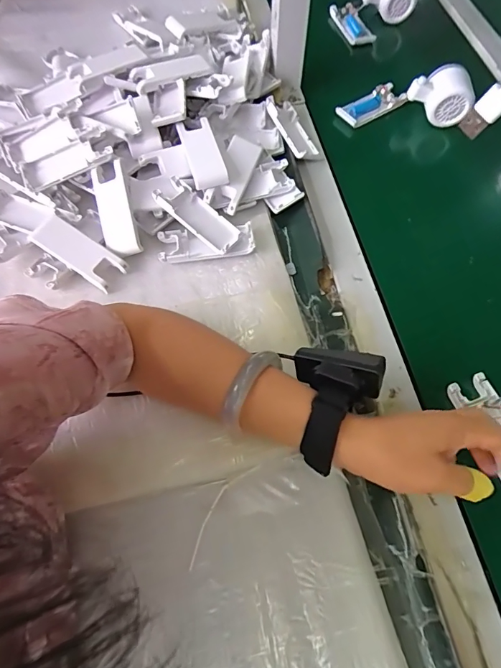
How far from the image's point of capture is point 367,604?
308mm

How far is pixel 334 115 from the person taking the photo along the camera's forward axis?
566mm

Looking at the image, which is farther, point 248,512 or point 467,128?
point 248,512

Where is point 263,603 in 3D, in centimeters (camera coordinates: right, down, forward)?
(1.0, 20.8, 31.2)

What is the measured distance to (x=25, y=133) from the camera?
18.88 inches

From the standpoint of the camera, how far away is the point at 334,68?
722 millimetres

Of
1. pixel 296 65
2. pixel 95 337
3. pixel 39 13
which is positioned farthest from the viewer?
pixel 39 13

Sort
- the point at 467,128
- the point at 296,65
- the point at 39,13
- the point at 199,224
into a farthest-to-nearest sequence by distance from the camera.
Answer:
the point at 39,13 → the point at 296,65 → the point at 199,224 → the point at 467,128

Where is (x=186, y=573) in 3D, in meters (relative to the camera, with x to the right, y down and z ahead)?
(-0.051, 0.189, 0.319)

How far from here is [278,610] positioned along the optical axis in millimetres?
310

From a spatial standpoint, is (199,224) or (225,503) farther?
(199,224)

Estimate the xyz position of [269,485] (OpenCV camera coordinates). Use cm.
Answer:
(1.6, 13.0, 34.6)

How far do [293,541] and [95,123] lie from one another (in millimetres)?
473

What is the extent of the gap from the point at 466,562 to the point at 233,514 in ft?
0.626

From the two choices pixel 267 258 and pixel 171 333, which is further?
pixel 267 258

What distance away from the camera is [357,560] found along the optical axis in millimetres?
321

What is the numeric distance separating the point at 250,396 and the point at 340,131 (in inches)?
18.02

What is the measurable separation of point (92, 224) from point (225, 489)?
0.328 metres

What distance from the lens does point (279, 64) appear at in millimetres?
550

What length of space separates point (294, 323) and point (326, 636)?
26.0cm

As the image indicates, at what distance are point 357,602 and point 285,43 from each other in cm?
62.9

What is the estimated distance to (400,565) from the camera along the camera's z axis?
12.80 inches

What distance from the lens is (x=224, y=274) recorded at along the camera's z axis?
437 millimetres
